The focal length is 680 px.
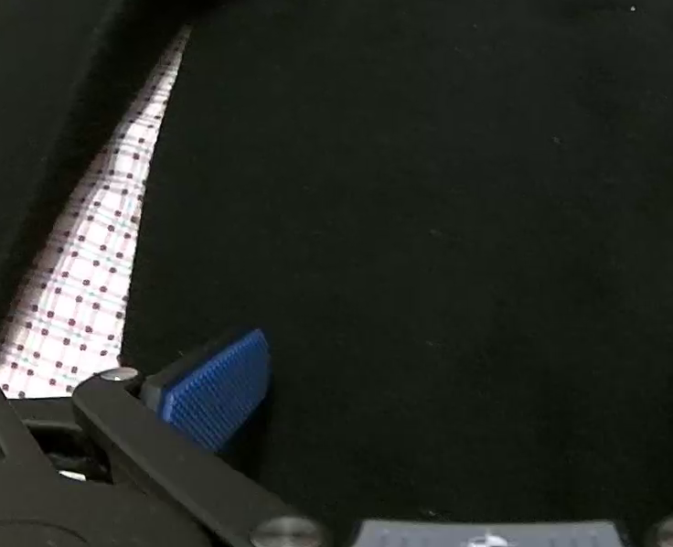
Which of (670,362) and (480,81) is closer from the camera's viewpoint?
(670,362)

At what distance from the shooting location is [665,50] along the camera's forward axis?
0.692 ft

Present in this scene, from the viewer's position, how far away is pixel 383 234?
0.19 metres

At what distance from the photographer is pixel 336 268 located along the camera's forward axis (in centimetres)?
18.4

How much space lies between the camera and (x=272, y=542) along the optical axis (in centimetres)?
6.8

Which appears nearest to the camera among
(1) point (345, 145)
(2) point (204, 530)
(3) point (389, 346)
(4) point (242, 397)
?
(2) point (204, 530)

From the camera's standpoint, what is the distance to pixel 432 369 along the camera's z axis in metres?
0.17

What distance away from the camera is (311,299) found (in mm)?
181

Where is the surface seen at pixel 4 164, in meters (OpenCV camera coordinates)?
(-0.109, -0.031, 0.203)

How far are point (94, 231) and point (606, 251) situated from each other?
0.495 feet

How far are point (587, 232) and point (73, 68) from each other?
173 millimetres

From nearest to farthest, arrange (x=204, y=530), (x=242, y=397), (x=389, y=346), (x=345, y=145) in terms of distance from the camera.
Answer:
1. (x=204, y=530)
2. (x=242, y=397)
3. (x=389, y=346)
4. (x=345, y=145)

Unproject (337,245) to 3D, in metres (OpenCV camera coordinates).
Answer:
(0.000, -0.008, 0.187)

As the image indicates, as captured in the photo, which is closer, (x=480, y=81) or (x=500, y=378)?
(x=500, y=378)

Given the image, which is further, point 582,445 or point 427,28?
point 427,28

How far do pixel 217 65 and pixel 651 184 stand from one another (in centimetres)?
14.8

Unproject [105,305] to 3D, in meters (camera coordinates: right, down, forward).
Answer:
(-0.067, 0.010, 0.191)

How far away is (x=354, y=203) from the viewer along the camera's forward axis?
0.636ft

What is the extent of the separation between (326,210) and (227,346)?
70 millimetres

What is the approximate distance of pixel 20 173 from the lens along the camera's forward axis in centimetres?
19.9

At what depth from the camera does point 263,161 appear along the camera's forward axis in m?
0.21

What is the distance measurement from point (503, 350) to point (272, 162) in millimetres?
89

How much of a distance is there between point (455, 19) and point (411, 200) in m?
0.08
